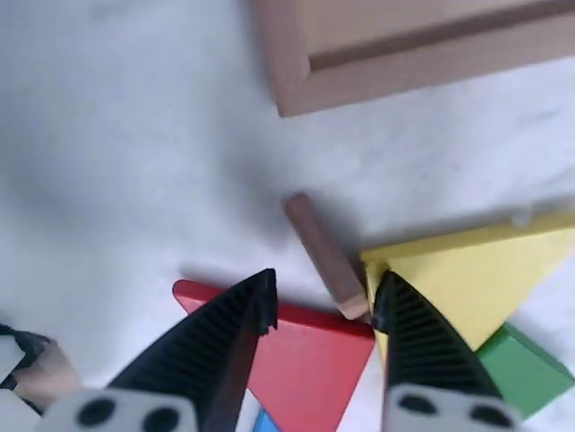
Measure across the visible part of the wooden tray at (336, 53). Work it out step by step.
Real span ≈ 7.4 cm
Opposite edges: (268, 58), (555, 58)
Apparent span = 555 - 268 = 287 px
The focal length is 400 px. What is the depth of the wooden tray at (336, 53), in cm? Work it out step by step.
Distance = focal length · real span / apparent span = 400 · 7.4 / 287 = 10.3 cm
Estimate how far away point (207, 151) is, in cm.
11.8
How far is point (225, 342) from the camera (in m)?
0.09
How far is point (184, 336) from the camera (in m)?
0.10
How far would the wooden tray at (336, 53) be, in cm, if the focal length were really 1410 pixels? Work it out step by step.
Distance = focal length · real span / apparent span = 1410 · 7.4 / 287 = 36.4 cm
